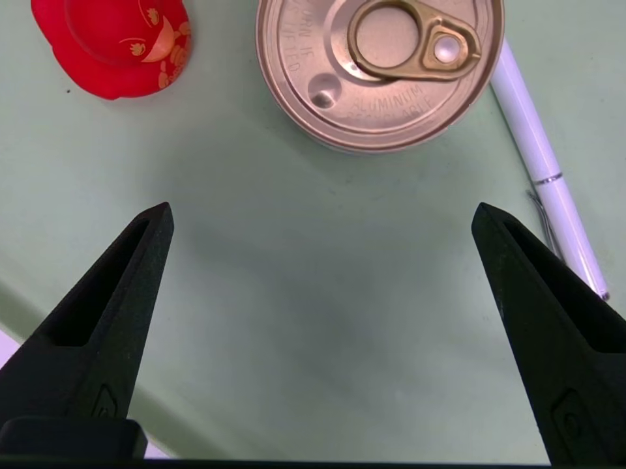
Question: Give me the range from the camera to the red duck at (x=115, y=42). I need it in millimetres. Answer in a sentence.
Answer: From where the picture was taken, the red duck at (x=115, y=42) is about 123 millimetres away.

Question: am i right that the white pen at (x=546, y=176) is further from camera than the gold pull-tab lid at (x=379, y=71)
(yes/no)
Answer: yes

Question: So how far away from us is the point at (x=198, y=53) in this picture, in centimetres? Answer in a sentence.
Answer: Measured from the camera, the point at (x=198, y=53) is 15.3 centimetres away.

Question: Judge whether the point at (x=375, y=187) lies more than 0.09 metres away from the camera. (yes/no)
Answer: yes

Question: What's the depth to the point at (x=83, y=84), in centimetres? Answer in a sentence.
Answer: The distance between the lens and the point at (x=83, y=84) is 14.0 centimetres.

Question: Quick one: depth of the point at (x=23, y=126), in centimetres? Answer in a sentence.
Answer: The estimated depth of the point at (x=23, y=126) from the camera is 15.5 centimetres.

